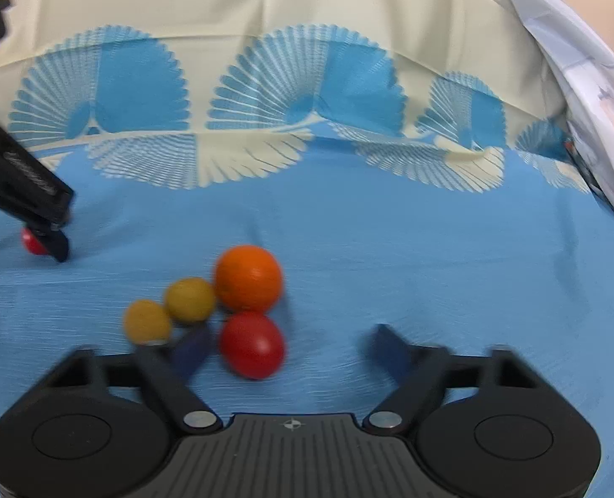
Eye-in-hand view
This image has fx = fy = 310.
The red fruit at pixel (253, 345) lies at a distance from the orange fruit at pixel (250, 278) of about 3.4cm.
The estimated depth of the orange fruit at pixel (250, 278) from the camera is 14.7cm.
Measured from the camera, pixel (474, 214) is 27.0cm away.
The distance between the camera and pixel (93, 309) comes out to 14.1cm.
Looking through the camera, the red fruit at pixel (253, 345) is about 12.7cm away.
The distance between the camera and pixel (531, 259) comes out to 22.7cm.
